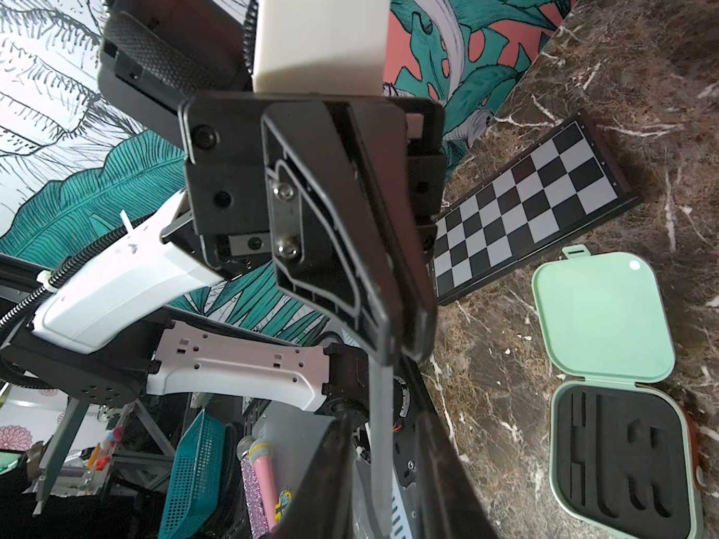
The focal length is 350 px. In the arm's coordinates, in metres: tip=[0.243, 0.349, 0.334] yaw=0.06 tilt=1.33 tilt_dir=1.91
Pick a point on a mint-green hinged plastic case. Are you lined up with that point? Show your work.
Mint-green hinged plastic case: pixel (624, 468)
Spot straight below the gripper: (713, 530)
Error right in the picture ≈ -0.039 m
Error up in the picture ≈ 0.039 m
Picture right, in the arm's axes = (cos(yaw), sin(yaw)) = (cos(0.06), sin(0.06)) = (0.998, 0.060)
Picture up, in the arm's axes = (-sin(yaw), cos(yaw)) = (-0.060, 0.998)
Move = error right × picture right + error up × picture up = -0.039 × (0.998, 0.060) + 0.039 × (-0.060, 0.998) = (-0.041, 0.037) m
Goal = tip + move = (0.243, 0.349) + (-0.041, 0.037) = (0.202, 0.386) m
Length of the move = √((-0.041)² + 0.037²) = 0.055 m
Lined up (within 0.02 m)? 0.055 ≥ 0.02, so no
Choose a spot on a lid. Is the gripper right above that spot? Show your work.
Lid: pixel (600, 308)
Spot straight below the gripper: (713, 530)
Error right in the picture ≈ 0.005 m (as if seen from straight overhead; perspective puts the point's pixel left of the landing spot)
Error up in the picture ≈ 0.144 m
Picture right, in the arm's axes = (cos(yaw), sin(yaw)) = (cos(0.06), sin(0.06)) = (0.998, 0.060)
Picture up, in the arm's axes = (-sin(yaw), cos(yaw)) = (-0.060, 0.998)
Move = error right × picture right + error up × picture up = 0.005 × (0.998, 0.060) + 0.144 × (-0.060, 0.998) = (-0.004, 0.144) m
Goal = tip + move = (0.243, 0.349) + (-0.004, 0.144) = (0.239, 0.493) m
Length of the move = √((-0.004)² + 0.144²) = 0.144 m
Lined up (within 0.02 m)? 0.144 ≥ 0.02, so no
